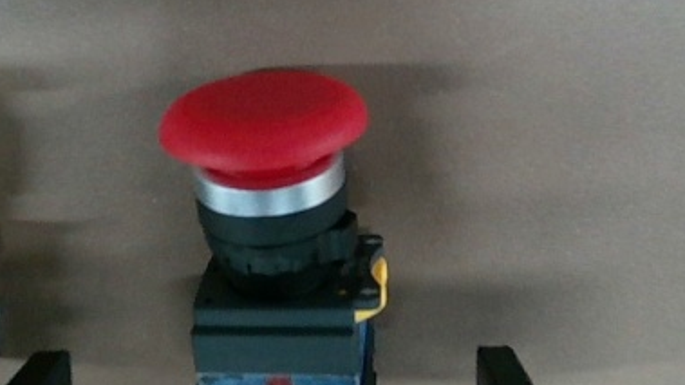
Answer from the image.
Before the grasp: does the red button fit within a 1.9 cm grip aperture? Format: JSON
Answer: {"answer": false}
